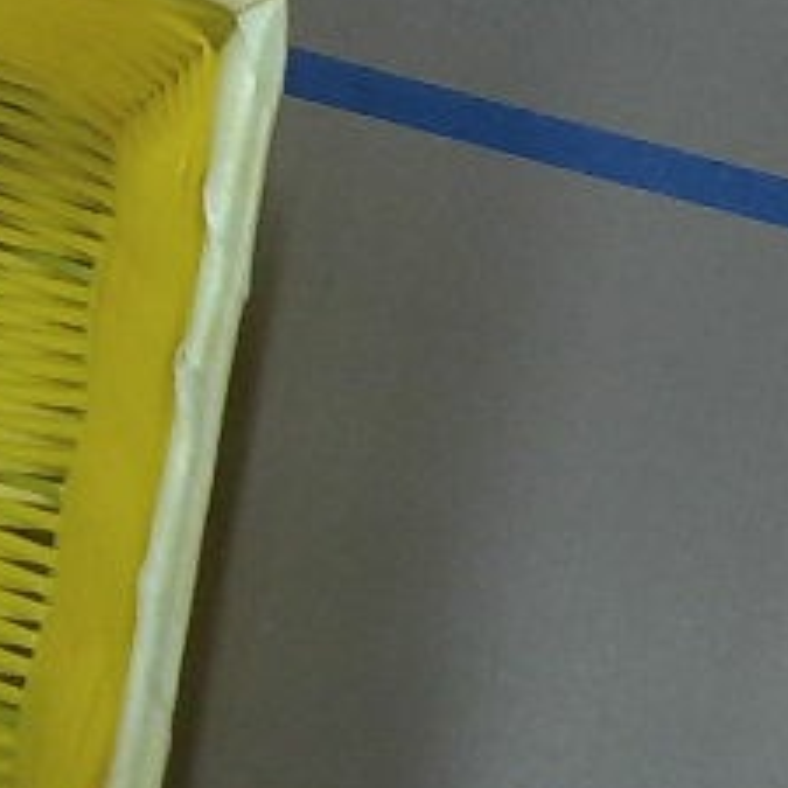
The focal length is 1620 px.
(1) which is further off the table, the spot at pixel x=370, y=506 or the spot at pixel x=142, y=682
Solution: the spot at pixel x=142, y=682
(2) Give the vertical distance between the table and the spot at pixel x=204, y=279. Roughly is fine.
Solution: approx. 7 cm
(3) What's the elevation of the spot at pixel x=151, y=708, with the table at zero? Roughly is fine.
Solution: approx. 7 cm
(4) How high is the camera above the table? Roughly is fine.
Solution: approx. 34 cm
